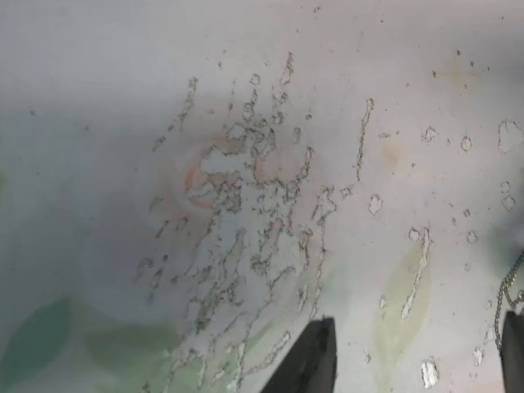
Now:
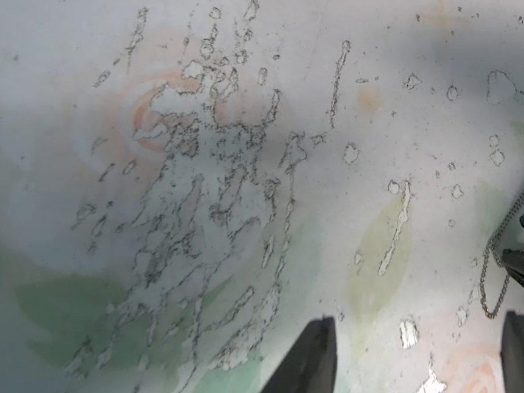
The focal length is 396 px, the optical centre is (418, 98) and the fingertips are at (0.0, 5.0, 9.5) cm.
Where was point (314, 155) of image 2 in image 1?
[342, 206]
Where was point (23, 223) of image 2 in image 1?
[92, 277]
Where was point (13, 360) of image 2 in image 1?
out of view
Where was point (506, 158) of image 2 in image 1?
[517, 203]
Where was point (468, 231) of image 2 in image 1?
[483, 274]
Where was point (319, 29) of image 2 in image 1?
[345, 89]
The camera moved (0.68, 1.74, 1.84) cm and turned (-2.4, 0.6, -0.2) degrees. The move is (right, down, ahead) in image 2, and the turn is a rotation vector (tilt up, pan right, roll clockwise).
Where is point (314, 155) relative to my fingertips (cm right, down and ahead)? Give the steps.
Same point in image 1: (342, 206)
Lens distortion: small, but non-square pixels can throw off triangulation
Depth ≈ 17.3 cm
Right of the camera ≈ -4.5 cm
Down from the camera ≈ 2.3 cm
From the fingertips = (right, down, depth) − fingertips = (-4.5, 2.3, 17.3) − (0.0, 5.0, 9.5) = (-4.5, -2.7, 7.8) cm
Between the fingers? no
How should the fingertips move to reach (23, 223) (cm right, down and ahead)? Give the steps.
Same point in image 1: (92, 277)
Lens distortion: small
With the camera's turn undone = (92, 277) rotated by (2.4, -0.6, 0.2) degrees = (90, 258)
Parallax in x = 90 − 23 = 67 px
Pixels from centre = 90 − 418 = -328 px
Depth = (focal length × move right − pixels from centre × move ahead) ÷ parallax = (396 × 0.68 − (-328) × 1.84) ÷ 67 = (269.28 − (-603.52)) ÷ 67 = 872.8 ÷ 67 = 13.0 cm
Right of the camera ≈ -13.0 cm
Down from the camera ≈ 3.8 cm
From the fingertips = (right, down, depth) − fingertips = (-13.0, 3.8, 13.0) − (0.0, 5.0, 9.5) = (-13.0, -1.2, 3.5) cm
Between the fingers? no
